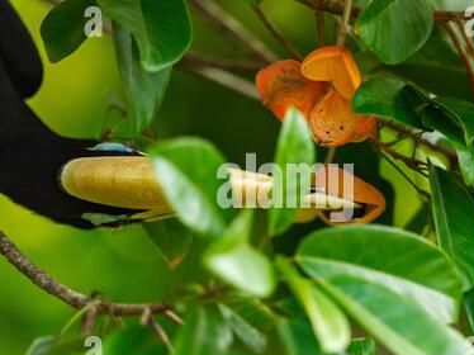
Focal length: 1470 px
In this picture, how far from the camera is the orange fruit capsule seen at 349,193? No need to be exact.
Approx. 74 cm.
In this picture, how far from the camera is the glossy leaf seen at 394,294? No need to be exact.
Approx. 60 cm.
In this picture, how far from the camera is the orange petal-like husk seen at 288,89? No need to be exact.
Approx. 76 cm.
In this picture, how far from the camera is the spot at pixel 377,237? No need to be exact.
Approx. 62 cm.
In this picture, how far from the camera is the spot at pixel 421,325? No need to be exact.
Approx. 59 cm.
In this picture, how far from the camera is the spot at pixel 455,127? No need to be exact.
Approx. 74 cm.
